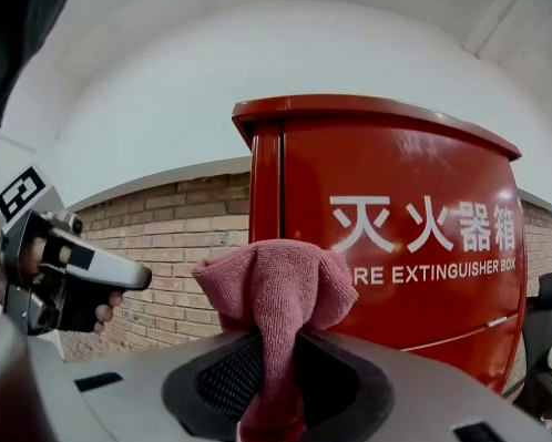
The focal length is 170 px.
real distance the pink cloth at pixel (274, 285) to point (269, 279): 4 millimeters
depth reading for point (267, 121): 143 millimeters
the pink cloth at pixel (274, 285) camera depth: 93 millimeters
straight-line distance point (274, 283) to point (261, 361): 51 millimeters
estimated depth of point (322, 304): 95 millimeters
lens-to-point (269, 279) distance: 94 millimeters
